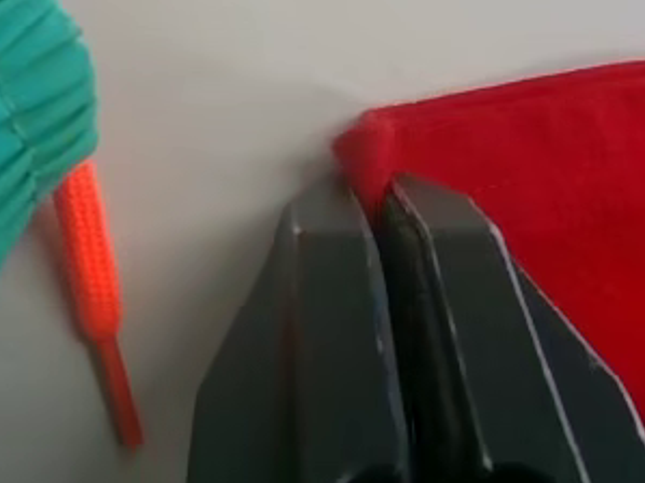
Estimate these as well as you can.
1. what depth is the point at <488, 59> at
It's roughly 111 millimeters from the lens.
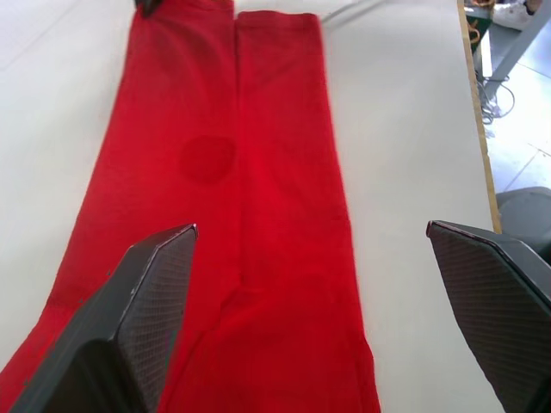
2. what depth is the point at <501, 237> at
It's roughly 76 millimeters from the lens.
